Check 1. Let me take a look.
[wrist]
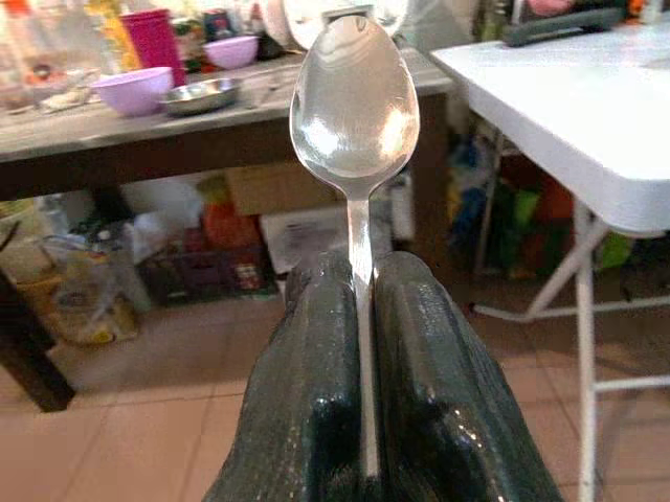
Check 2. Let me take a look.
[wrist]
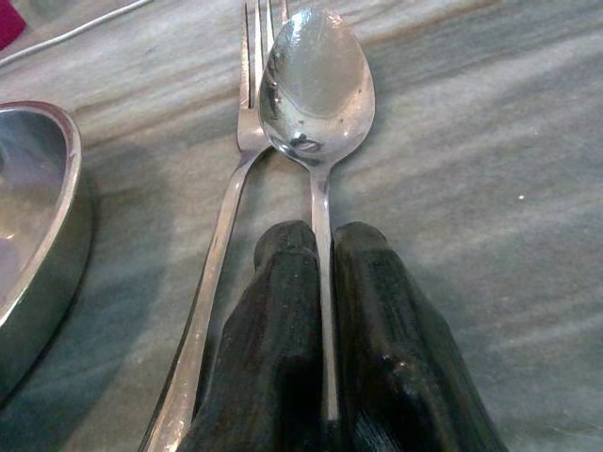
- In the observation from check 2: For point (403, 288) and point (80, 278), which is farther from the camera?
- Point (80, 278)
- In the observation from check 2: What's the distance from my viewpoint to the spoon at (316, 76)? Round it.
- 13 cm
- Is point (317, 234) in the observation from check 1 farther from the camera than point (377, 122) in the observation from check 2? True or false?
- True
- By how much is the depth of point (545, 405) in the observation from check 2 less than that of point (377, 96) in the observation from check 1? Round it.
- 5 cm
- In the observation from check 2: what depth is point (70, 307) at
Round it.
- 12 cm
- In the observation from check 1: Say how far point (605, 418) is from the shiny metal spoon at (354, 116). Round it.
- 102 cm
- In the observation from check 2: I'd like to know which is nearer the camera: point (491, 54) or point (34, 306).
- Point (34, 306)
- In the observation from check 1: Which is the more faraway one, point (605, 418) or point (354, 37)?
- Point (605, 418)
